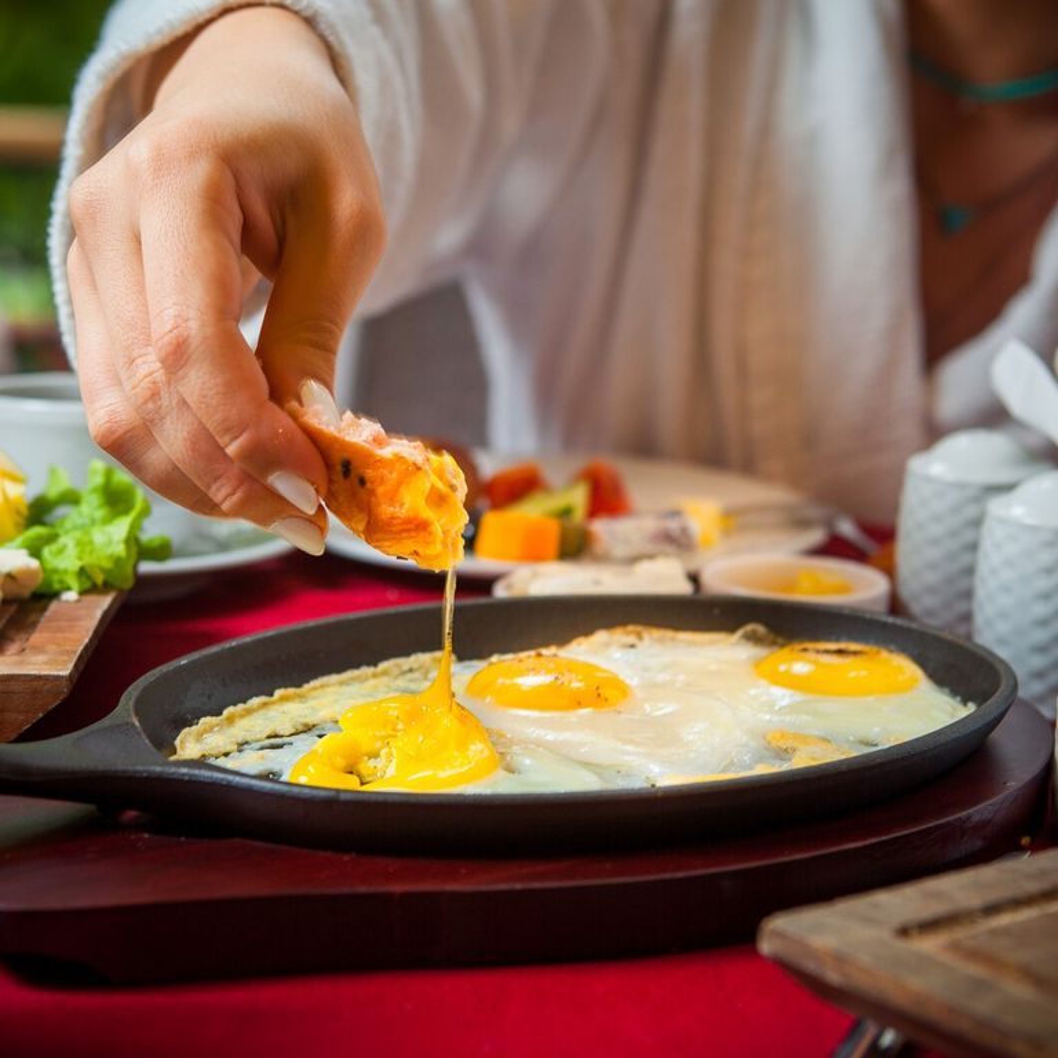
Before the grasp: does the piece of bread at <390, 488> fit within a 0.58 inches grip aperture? no
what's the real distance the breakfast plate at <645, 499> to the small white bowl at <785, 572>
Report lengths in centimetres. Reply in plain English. The breakfast plate at <645, 499> and the small white bowl at <785, 572> are 19 centimetres apart.
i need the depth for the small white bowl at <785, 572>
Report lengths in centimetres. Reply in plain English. The estimated depth of the small white bowl at <785, 572> from the camera is 76 centimetres.
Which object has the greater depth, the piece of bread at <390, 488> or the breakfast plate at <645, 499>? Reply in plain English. In this photo, of the piece of bread at <390, 488> and the breakfast plate at <645, 499>, the more distant one is the breakfast plate.
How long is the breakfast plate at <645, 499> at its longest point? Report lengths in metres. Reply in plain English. The longest visible dimension of the breakfast plate at <645, 499> is 0.23 metres.
